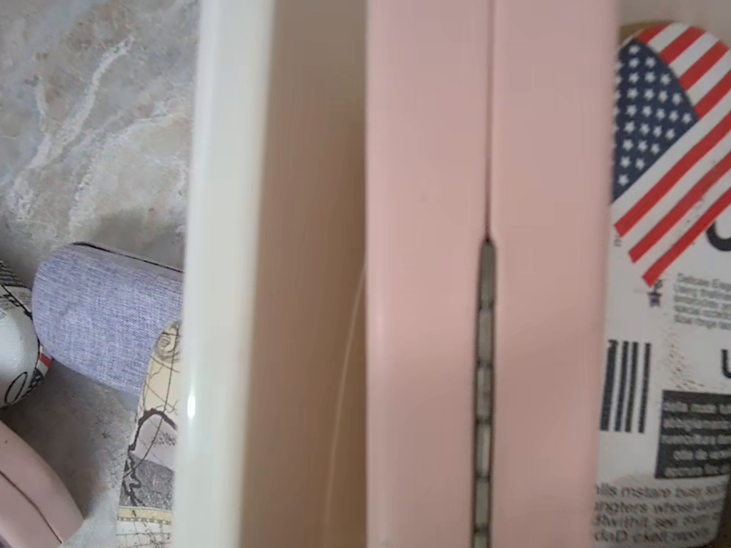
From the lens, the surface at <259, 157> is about 3.4 inches away.
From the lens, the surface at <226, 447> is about 3.1 inches away.
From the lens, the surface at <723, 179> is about 5.0 inches away.
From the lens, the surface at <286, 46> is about 3.6 inches away.
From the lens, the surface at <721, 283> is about 4.9 inches away.
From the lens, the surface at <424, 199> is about 2.5 inches away.
